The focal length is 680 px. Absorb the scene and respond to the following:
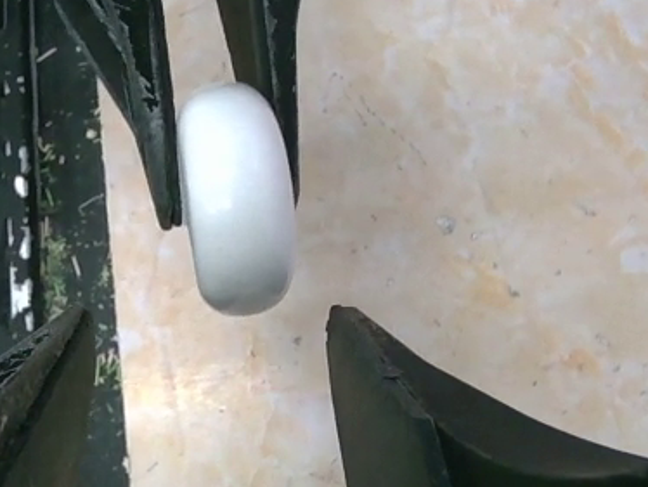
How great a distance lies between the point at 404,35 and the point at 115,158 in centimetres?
16.5

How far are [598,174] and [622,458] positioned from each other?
0.951ft

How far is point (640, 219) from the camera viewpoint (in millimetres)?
336

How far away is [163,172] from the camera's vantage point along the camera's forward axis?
0.146 metres

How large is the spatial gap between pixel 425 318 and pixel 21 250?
7.97 inches

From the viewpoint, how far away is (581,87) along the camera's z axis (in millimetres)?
355

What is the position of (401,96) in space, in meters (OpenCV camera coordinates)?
(0.038, -0.075, 0.354)

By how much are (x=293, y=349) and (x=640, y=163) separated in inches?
7.38

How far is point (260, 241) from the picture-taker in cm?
13.2

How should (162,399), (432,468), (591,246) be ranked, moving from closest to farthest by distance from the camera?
1. (432,468)
2. (162,399)
3. (591,246)

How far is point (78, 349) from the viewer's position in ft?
0.413

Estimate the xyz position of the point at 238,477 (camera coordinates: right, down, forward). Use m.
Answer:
(-0.039, 0.105, 0.303)

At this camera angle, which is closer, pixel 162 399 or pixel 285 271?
pixel 285 271

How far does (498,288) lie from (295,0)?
8.51 inches

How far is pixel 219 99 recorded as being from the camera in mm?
136

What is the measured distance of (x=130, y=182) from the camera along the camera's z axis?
0.340m

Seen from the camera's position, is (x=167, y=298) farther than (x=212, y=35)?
No

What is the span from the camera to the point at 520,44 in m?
0.362

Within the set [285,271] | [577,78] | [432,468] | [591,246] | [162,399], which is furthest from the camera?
[577,78]

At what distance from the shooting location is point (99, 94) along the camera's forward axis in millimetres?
352

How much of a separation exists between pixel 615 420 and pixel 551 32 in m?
0.192

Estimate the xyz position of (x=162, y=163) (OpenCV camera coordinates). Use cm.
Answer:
(-3.5, -1.7, 14.5)

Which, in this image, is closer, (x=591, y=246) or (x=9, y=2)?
(x=591, y=246)
